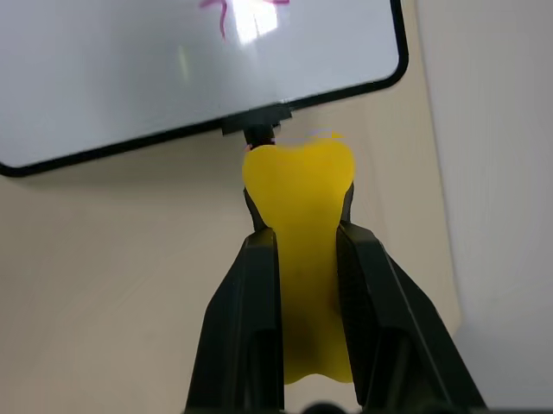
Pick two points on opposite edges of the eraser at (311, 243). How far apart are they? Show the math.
True span ≈ 6.5 cm
Opposite edges: (295, 146), (335, 379)
Apparent span = √((335 - 295)² + (379 - 146)²) = 236 px
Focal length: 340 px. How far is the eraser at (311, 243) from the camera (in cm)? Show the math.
Distance from the camera = focal length · true span / apparent span = 340 · 6.5 / 236 = 9.4 cm
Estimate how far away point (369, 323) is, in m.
0.065
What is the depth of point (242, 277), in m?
0.070
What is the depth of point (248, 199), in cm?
9.9
